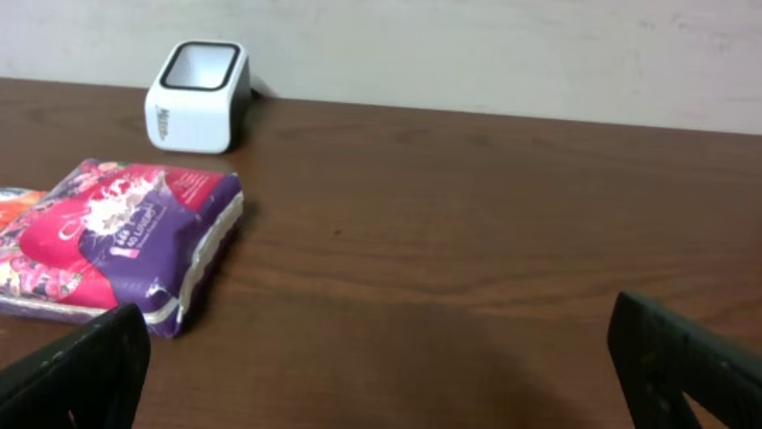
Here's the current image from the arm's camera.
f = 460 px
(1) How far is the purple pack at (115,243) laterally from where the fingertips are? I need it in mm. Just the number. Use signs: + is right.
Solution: -156
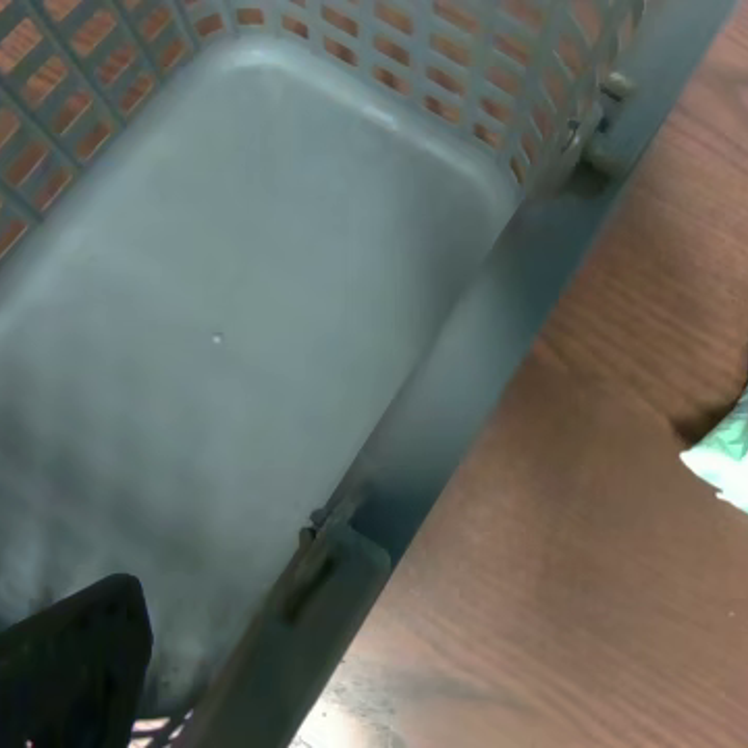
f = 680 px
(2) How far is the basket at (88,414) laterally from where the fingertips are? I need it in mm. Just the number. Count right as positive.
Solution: -207
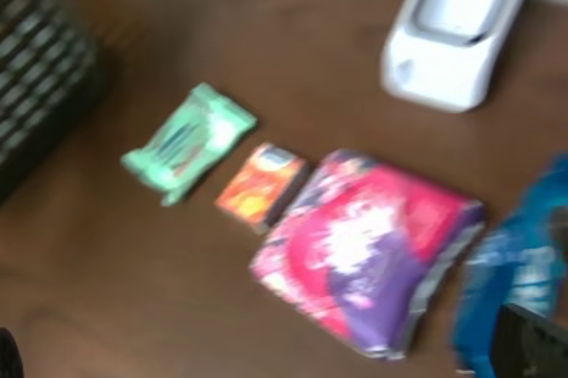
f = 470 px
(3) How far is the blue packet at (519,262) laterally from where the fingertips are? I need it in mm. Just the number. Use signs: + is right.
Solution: 196
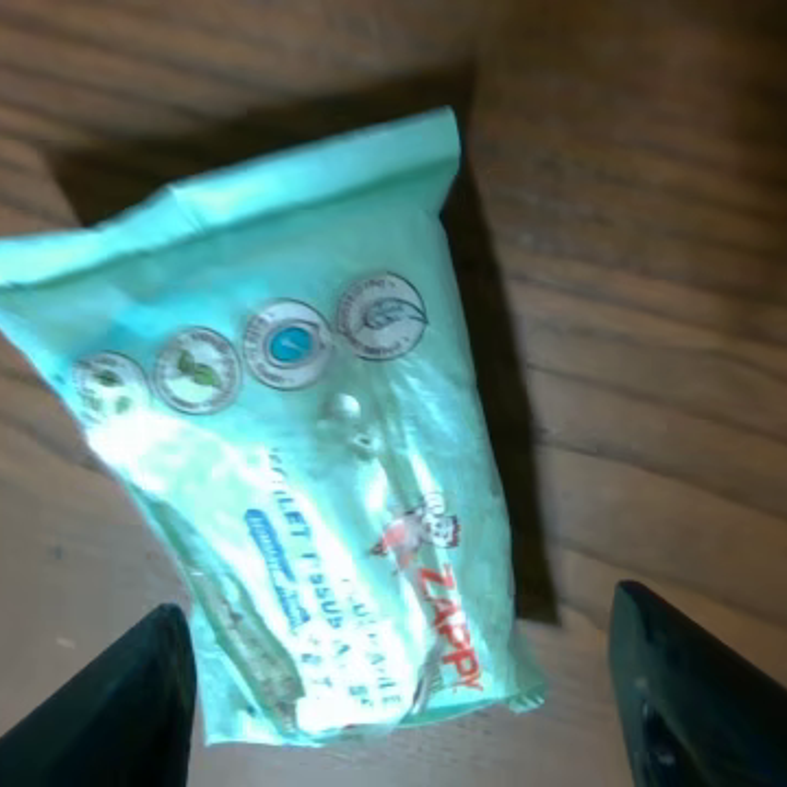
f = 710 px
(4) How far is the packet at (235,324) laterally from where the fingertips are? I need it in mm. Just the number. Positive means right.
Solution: -23
